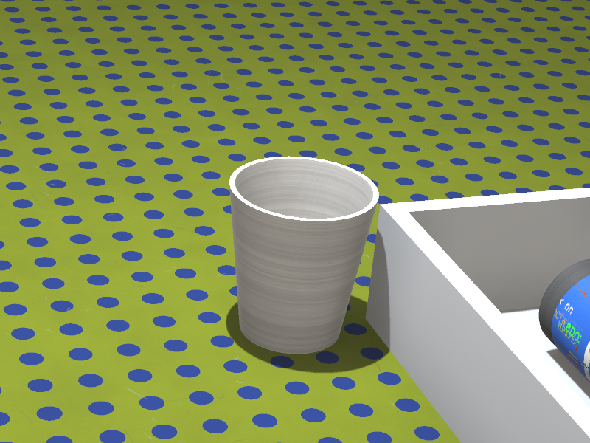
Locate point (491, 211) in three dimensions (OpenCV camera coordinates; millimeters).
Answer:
(113, -6, 895)

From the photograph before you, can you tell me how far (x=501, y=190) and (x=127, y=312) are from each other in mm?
324

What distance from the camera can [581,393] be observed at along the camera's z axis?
855 millimetres

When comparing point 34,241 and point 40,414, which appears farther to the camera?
point 34,241

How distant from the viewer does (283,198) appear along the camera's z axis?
0.896m

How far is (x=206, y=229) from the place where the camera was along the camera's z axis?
39.29 inches

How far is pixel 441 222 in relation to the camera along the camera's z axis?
88.6cm

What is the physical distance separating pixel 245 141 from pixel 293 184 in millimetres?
242

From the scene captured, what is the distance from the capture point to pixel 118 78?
3.997ft

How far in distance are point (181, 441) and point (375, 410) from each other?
109 mm

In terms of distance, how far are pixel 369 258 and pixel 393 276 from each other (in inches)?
4.45

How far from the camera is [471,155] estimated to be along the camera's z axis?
1.146 metres

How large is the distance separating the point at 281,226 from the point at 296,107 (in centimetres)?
38.6

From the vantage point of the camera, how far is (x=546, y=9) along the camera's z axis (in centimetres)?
147.7

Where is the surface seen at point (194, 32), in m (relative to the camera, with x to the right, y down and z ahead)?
(-0.086, -0.162, 1.329)

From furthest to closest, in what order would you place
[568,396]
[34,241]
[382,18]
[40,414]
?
[382,18] → [34,241] → [40,414] → [568,396]

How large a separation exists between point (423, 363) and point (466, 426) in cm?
5.5

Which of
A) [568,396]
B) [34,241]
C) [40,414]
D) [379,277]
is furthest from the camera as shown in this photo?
[34,241]

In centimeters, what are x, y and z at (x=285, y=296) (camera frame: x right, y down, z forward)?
(-0.5, 4.1, 84.7)

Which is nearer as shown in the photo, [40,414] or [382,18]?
[40,414]

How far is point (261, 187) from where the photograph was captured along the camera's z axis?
88.6 cm

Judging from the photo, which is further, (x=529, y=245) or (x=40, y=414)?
(x=529, y=245)

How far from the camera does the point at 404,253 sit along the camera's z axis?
854 millimetres
